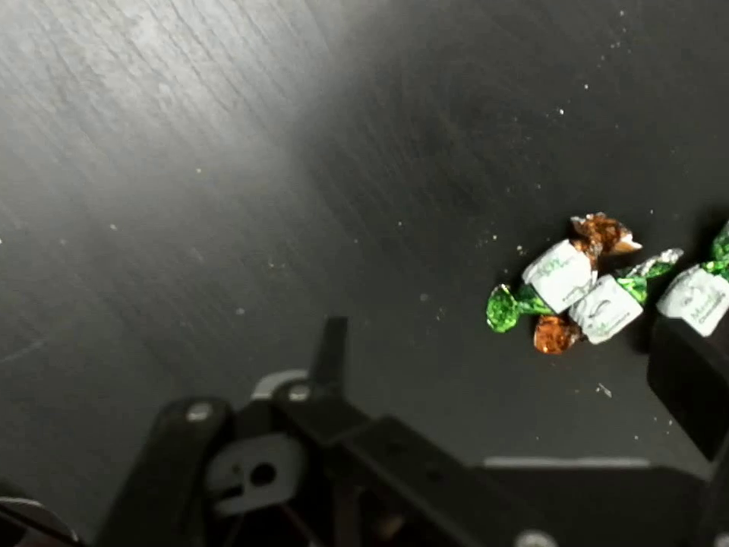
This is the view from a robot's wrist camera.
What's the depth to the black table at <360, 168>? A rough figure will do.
The black table at <360, 168> sits about 0.20 meters away.
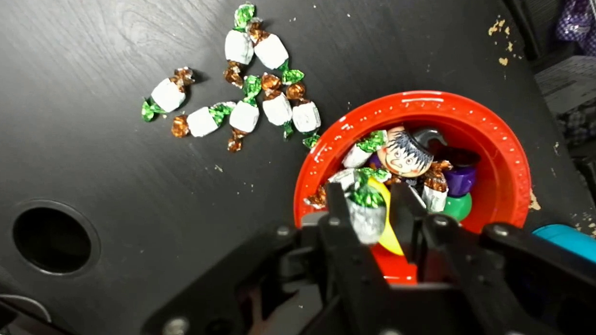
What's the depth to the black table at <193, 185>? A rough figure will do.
The black table at <193, 185> sits about 0.32 meters away.
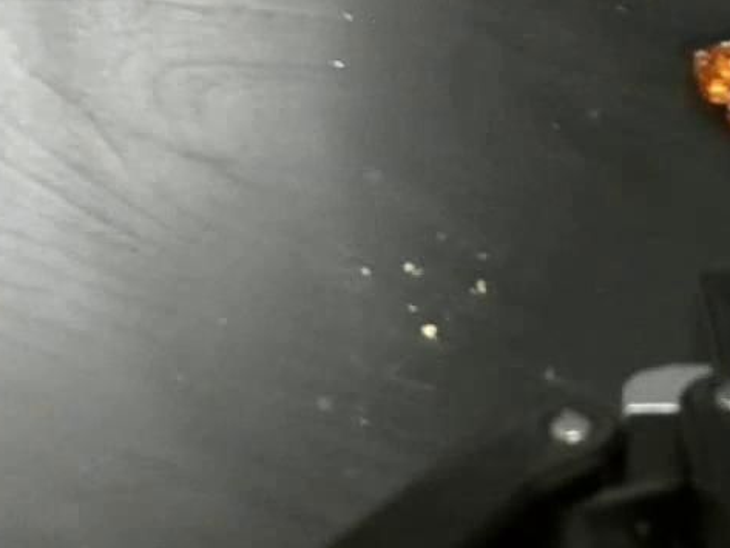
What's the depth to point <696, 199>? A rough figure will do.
Point <696, 199> sits about 0.25 meters away.
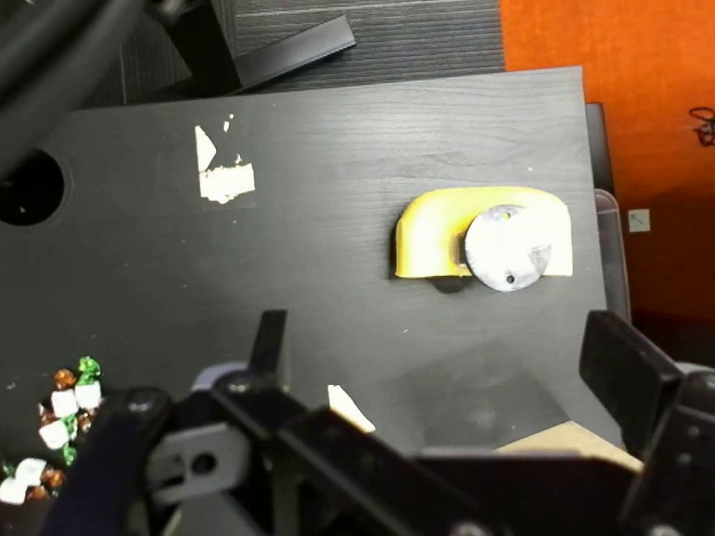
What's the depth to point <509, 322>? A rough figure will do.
Point <509, 322> sits about 0.53 meters away.
